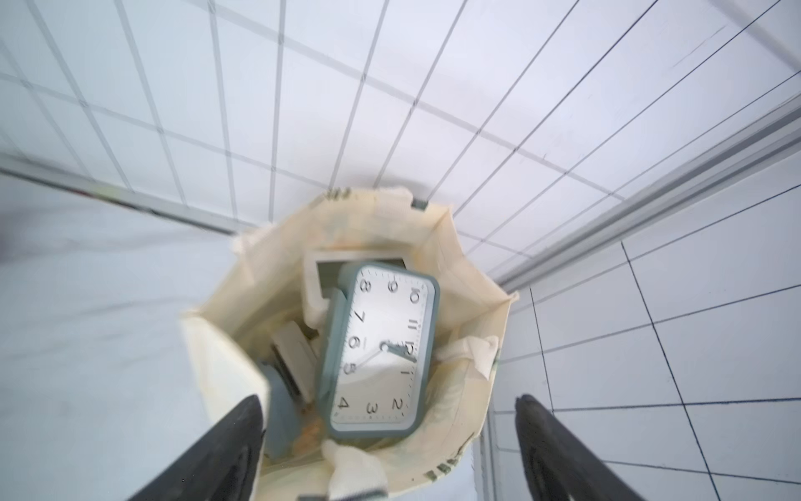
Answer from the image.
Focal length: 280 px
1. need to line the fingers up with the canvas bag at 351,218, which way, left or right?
With respect to the fingers, the canvas bag is located on the left.
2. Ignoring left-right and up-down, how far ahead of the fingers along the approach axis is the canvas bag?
The forward offset of the canvas bag from the gripper's fingertips along the tool axis is 22 cm.
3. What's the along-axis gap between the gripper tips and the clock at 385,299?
Depth-wise, along the approach, the clock at 385,299 lies in front of the fingers by 16 cm.
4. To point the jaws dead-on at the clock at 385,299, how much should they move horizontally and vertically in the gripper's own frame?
To center the clock at 385,299 on the tool axis, the gripper moves 1 cm left and 7 cm down.
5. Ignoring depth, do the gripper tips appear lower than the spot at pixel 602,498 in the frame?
No.
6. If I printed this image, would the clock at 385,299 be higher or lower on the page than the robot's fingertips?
The clock at 385,299 is higher in the image.
